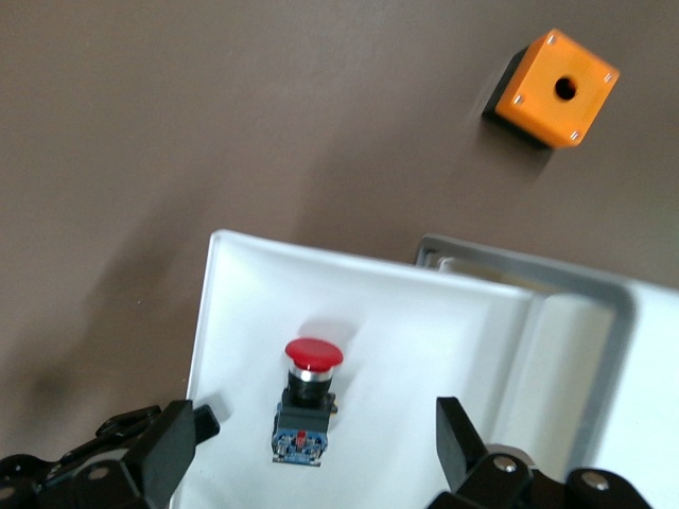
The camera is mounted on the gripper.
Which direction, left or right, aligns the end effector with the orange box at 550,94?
right
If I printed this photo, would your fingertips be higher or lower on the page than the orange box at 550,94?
lower
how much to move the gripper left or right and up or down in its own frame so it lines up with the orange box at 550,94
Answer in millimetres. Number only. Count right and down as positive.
199, -180
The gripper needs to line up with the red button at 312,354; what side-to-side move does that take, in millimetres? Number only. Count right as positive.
-6
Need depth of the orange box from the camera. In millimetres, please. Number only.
365
